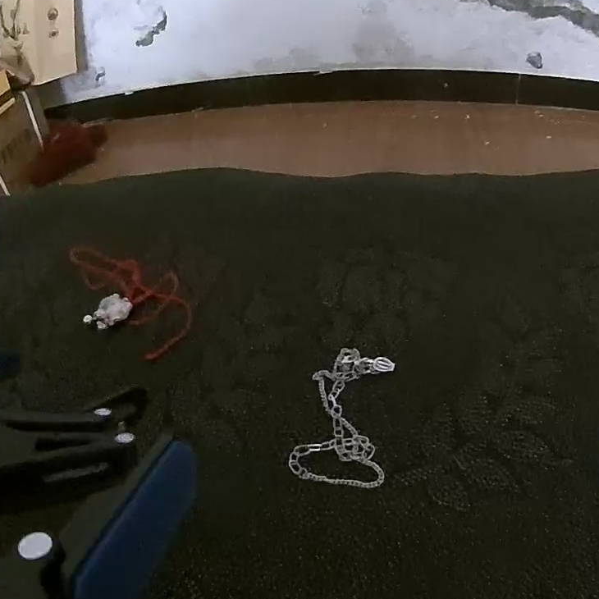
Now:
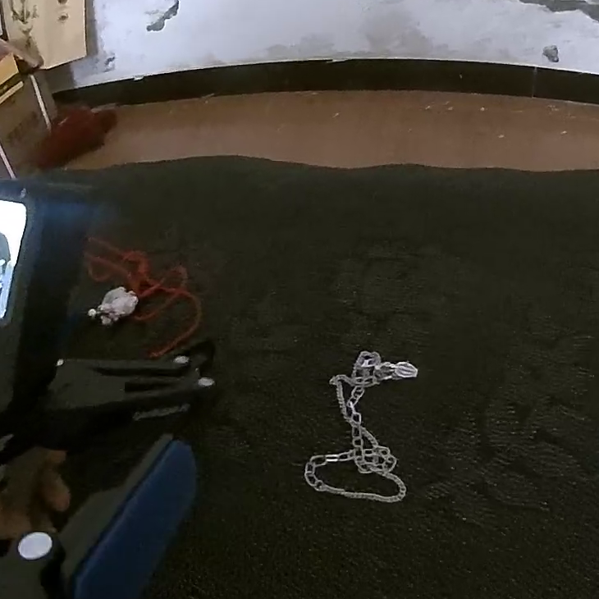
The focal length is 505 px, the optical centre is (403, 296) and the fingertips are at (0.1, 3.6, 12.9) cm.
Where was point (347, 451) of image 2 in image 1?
[329, 441]
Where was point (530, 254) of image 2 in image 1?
[505, 254]
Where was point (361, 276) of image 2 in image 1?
[343, 279]
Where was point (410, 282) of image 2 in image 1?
[389, 283]
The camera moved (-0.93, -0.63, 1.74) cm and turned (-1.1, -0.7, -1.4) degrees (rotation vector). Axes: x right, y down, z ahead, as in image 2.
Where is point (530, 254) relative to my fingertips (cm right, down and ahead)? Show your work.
Match in image 1: (505, 254)
Lens distortion: too large to triangulate
Depth ≈ 33.7 cm
Right of the camera ≈ 8.7 cm
Down from the camera ≈ -2.9 cm
From the fingertips = (right, down, depth) - fingertips = (8.7, -2.9, 33.7) - (0.1, 3.6, 12.9) = (8.6, -6.5, 20.8) cm
If I closed now, would that point be between the fingertips? no
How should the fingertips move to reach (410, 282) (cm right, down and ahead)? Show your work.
Match in image 1: (389, 283)
Lens distortion: small
Corrected for the turn = (389, 283) rotated by (1.1, 0.7, 1.4) degrees = (396, 273)
Shift in x = 396 - 410 = -14 px
Pixels from centre = 396 - 403 = -7 px
Depth = (focal length · move right - pixels from centre · move ahead) / shift = (505 · (-0.93) - (-7) · 1.74) / (-14) = (-469.65 - (-12.18)) / (-14) = -457.47 / (-14) = 32.7 cm
Right of the camera = (x - centre x) · depth / focal length = (410 - 403) · 32.7 / 505 = 0.5 cm
Down from the camera = (y - centre y) · depth / focal length = (282 - 296) · 32.7 / 505 = -0.9 cm
From the fingertips = (right, down, depth) - fingertips = (0.5, -0.9, 32.7) - (0.1, 3.6, 12.9) = (0.4, -4.5, 19.8) cm
If I closed now, would that point be between the fingertips? no
